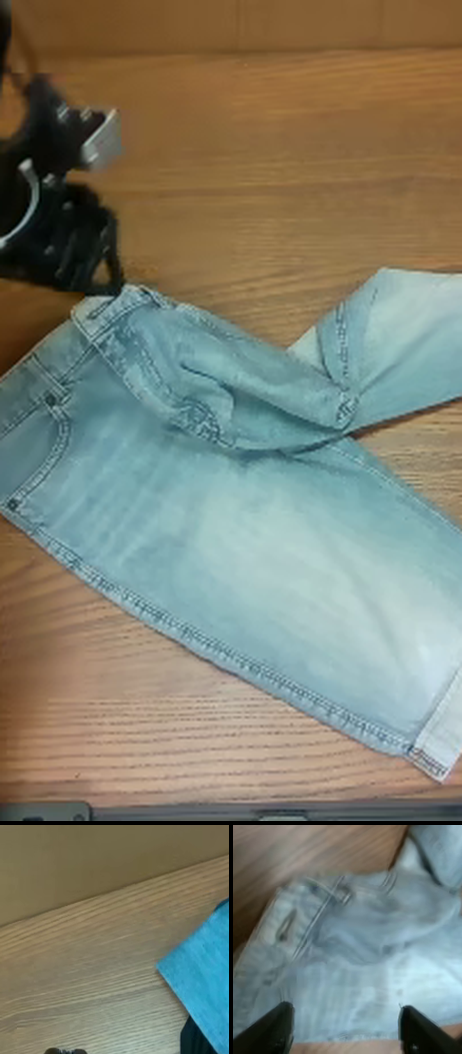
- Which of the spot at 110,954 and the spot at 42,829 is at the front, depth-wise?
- It looks like the spot at 42,829 is nearer.
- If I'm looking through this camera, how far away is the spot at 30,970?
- That's 51.0 cm.
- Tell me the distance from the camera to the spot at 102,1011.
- About 47.1 cm.
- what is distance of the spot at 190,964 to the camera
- Looks like 44.2 cm.
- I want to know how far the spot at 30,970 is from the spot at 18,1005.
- 5.7 cm
